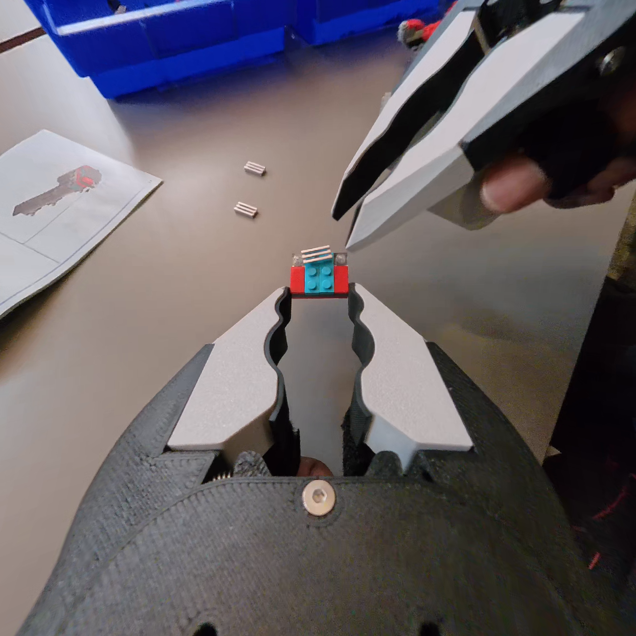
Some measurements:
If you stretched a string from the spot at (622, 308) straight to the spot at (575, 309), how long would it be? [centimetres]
about 11.6 cm
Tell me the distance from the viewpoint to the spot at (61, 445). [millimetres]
about 140 mm
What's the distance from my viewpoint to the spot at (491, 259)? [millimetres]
about 196 mm
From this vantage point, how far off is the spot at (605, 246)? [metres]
about 0.204 m
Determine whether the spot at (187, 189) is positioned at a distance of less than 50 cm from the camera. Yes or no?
yes
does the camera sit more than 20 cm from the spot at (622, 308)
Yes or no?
yes
